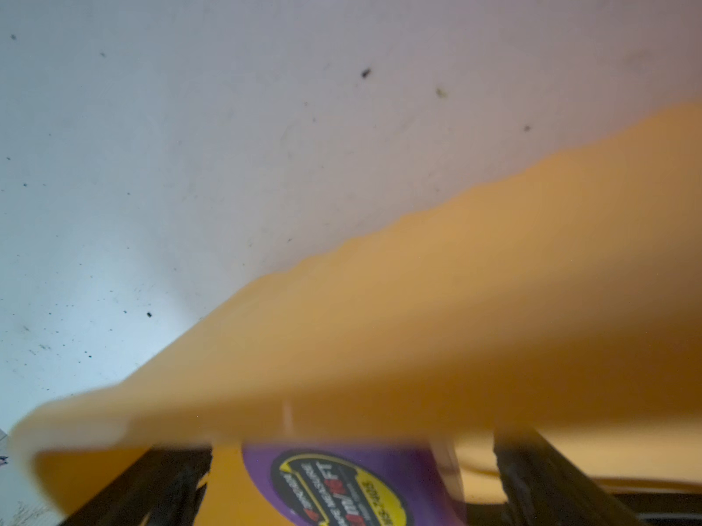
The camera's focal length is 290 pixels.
### Depth estimate for the spot at pixel x=494, y=430, please.
A: 14cm B: 10cm C: 21cm
B

### Out of the spot at pixel x=72, y=120 and the spot at pixel x=441, y=101, which is closer in?
A: the spot at pixel x=441, y=101 B: the spot at pixel x=72, y=120
A

### Could you estimate how far the spot at pixel x=201, y=192 is from the camera?
A: 6cm B: 10cm
B

### Guess how far the spot at pixel x=123, y=190 is from the lens.
A: 3cm B: 22cm C: 5cm D: 11cm
D

### Say how far the spot at pixel x=72, y=120 is from the spot at pixel x=494, y=430.
A: 52cm B: 30cm C: 17cm D: 92cm
C

### How far does the spot at pixel x=264, y=136 lie from the point of view of this shot?
A: 12cm B: 8cm C: 5cm D: 3cm
B

### how far away is the spot at pixel x=441, y=101 from the spot at pixel x=453, y=192
A rough figure will do.
2cm

